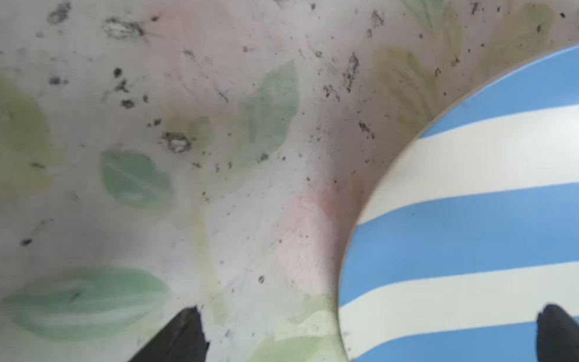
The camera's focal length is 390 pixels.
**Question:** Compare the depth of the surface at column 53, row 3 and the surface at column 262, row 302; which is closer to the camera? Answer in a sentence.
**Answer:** From the camera's viewpoint, the closer of the surface at column 53, row 3 and the surface at column 262, row 302 is the surface at column 53, row 3.

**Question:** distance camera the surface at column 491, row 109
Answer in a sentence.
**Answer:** The surface at column 491, row 109 has a depth from the camera of 11.3 centimetres.

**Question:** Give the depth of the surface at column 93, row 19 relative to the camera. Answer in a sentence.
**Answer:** Looking through the camera, the surface at column 93, row 19 is about 10.8 centimetres away.

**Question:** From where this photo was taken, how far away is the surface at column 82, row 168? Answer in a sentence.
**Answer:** The depth of the surface at column 82, row 168 is 11.8 centimetres.

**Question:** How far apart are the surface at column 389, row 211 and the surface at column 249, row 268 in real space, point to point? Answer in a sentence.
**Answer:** Measured point to point, the surface at column 389, row 211 and the surface at column 249, row 268 are 5.0 centimetres apart.

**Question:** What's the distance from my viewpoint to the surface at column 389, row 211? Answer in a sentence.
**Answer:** Measured from the camera, the surface at column 389, row 211 is 13.6 centimetres away.

